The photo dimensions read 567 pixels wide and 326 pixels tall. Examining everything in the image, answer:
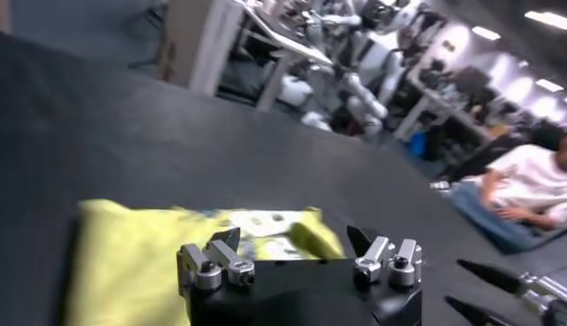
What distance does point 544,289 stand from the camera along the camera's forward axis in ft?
1.03

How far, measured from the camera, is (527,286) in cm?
32.6

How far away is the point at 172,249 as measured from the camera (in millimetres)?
285

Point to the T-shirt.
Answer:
(133,266)

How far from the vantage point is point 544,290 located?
1.031 ft

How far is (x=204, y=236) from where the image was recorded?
31.2cm
